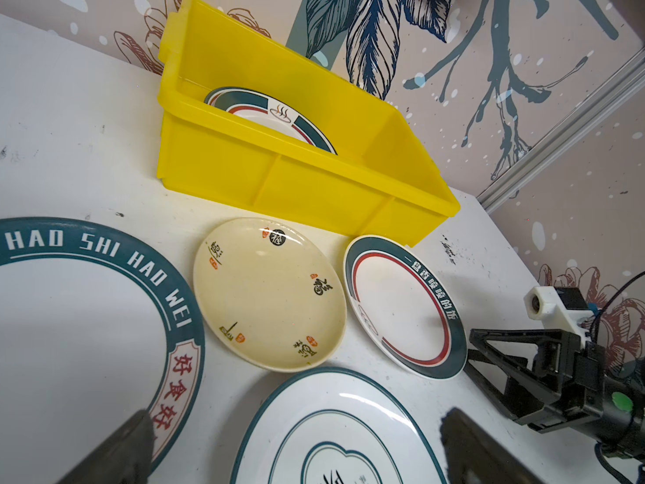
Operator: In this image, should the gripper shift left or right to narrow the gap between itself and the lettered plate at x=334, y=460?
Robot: Right
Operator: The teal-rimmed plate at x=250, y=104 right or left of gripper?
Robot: Left
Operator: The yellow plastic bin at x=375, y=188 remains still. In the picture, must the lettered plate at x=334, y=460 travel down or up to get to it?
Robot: Up
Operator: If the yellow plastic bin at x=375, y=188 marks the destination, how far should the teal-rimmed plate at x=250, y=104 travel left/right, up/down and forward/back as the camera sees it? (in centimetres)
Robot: 15.5 centimetres to the right, 13.3 centimetres down and 9.5 centimetres back
